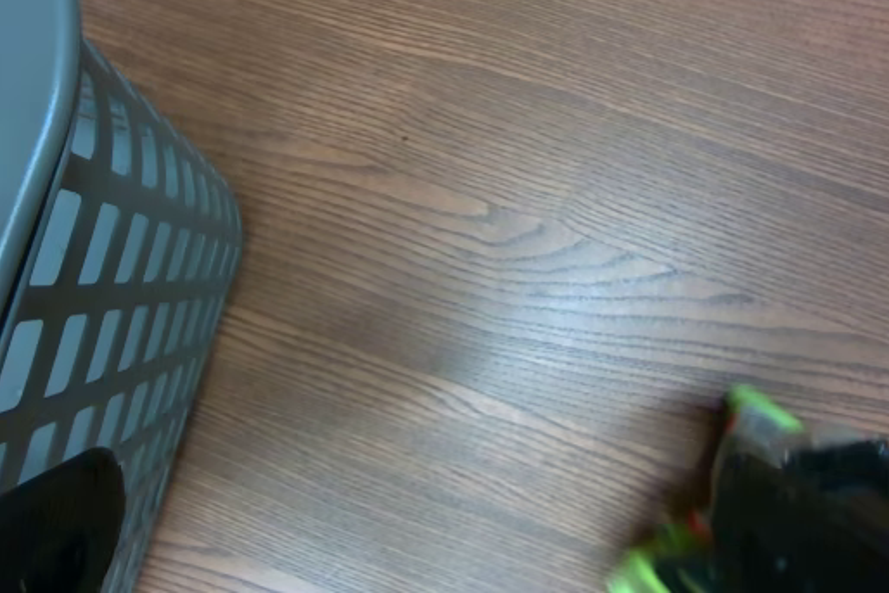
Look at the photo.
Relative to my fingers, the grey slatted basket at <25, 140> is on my left.
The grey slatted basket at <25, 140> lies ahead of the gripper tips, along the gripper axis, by 36 mm.
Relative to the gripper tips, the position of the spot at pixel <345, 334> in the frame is higher.
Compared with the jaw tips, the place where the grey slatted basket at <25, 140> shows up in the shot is higher.
